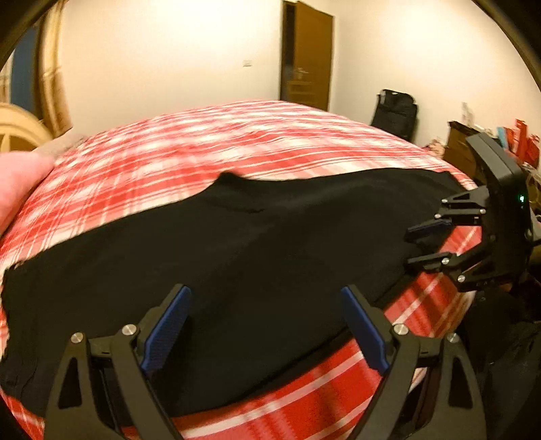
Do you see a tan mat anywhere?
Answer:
No.
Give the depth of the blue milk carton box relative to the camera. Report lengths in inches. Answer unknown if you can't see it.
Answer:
unknown
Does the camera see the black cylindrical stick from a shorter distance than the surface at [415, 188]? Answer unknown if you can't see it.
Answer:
unknown
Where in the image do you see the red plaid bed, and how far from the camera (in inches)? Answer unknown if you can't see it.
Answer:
[236, 142], 19.2 inches
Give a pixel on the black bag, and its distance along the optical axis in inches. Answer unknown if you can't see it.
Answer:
[396, 111], 65.5 inches
